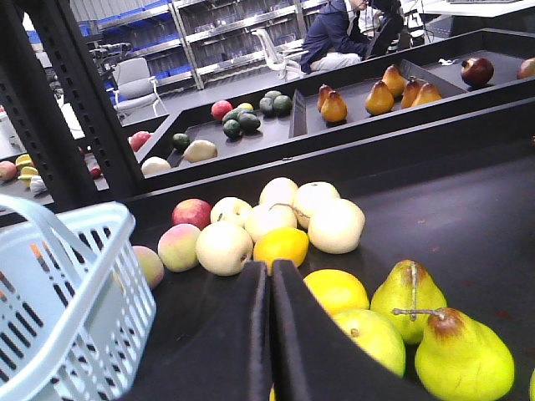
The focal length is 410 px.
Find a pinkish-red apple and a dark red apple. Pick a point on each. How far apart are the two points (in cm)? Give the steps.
Pinkish-red apple: at (177, 242), depth ≈ 66.3 cm
Dark red apple: at (478, 68), depth ≈ 108.3 cm
Difference in the image plane ≈ 79.9 cm
Depth difference = 108.3 − 66.3 = 42.0 cm
Straight-line distance = √(difference in the image plane² + depth difference²) = √(79.9² + 42.0²) = 90.3 cm
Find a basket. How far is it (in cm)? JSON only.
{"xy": [78, 307], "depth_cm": 35.6}
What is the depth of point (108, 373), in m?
0.393
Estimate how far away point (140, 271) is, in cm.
50.3
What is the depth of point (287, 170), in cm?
82.2
